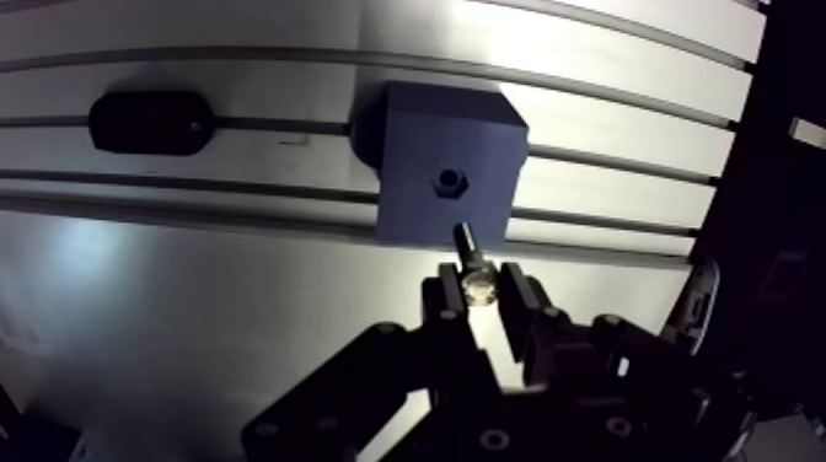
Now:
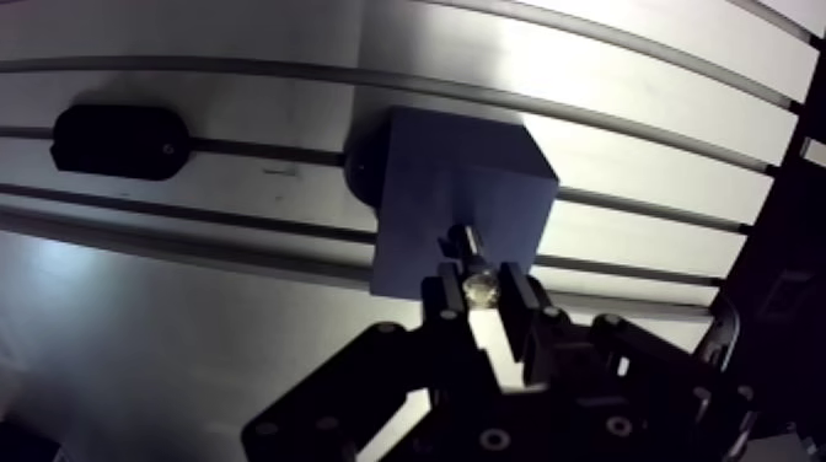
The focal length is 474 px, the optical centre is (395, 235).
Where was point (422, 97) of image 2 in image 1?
[414, 73]
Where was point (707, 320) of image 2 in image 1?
[686, 268]
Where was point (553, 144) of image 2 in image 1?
[528, 107]
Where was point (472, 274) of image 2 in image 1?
moved
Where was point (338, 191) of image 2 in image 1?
[345, 157]
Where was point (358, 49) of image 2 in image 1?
[358, 34]
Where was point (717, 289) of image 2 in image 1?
[694, 240]
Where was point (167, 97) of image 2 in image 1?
[194, 82]
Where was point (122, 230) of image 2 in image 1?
[150, 206]
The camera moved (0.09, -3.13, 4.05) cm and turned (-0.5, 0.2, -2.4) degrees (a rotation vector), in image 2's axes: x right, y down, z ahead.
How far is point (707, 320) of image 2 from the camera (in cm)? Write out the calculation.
In image 1: (686, 268)
Lens distortion: too large to triangulate
Estimated depth ≈ 31.3 cm
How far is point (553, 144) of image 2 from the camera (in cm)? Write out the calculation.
In image 1: (528, 107)
Lens distortion: too large to triangulate
Estimated depth ≈ 25.7 cm
